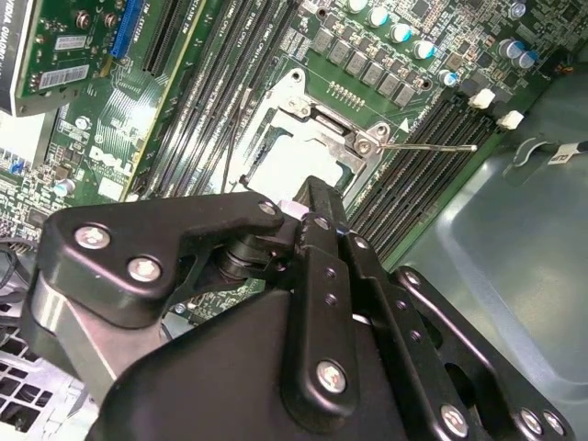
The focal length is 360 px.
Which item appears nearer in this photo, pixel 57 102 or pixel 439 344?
pixel 439 344

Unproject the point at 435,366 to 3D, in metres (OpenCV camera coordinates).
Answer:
(0.031, 0.032, 0.078)

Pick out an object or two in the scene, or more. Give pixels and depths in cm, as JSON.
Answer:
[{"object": "cpu", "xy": [280, 161], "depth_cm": 21.2}, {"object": "lever", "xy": [432, 146], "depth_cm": 21.0}]

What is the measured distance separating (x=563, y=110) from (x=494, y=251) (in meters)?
0.079

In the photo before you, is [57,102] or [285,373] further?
[57,102]

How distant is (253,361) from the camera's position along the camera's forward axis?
66 millimetres

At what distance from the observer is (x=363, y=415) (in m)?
0.066

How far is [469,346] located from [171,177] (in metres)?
0.184

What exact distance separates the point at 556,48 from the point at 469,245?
113mm

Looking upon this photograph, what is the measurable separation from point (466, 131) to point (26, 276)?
30.8 cm

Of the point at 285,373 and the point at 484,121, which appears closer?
the point at 285,373

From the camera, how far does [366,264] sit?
0.380ft

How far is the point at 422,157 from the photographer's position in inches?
8.43

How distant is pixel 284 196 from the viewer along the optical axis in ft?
0.728

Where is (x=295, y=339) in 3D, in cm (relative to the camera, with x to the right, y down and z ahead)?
(0.1, 2.3, 7.0)

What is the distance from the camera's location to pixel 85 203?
236 millimetres

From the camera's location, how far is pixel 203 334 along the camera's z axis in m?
0.067

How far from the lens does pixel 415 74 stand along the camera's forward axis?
196 millimetres
